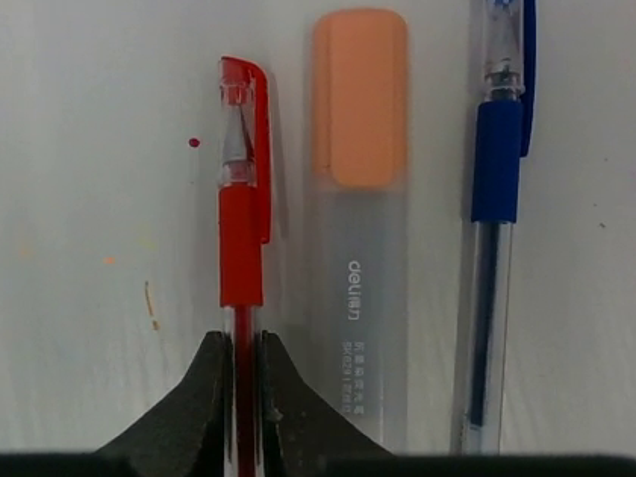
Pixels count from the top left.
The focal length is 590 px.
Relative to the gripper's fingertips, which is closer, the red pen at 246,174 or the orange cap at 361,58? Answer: red pen
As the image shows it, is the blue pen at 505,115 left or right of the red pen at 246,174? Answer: right
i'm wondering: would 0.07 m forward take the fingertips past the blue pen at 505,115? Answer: Yes
